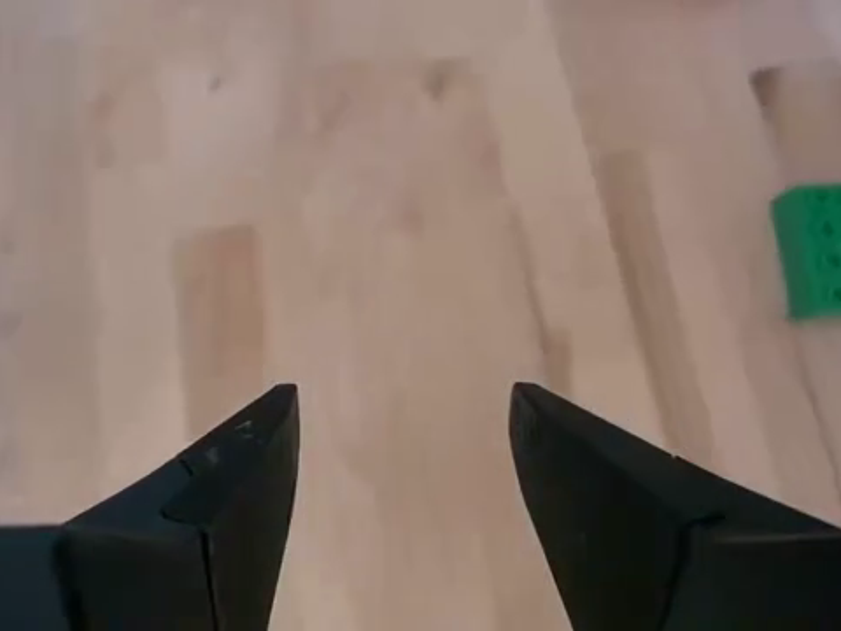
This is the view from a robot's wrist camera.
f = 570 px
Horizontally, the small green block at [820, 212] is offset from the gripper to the right.
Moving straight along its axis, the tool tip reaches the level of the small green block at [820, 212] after 17.1 cm.
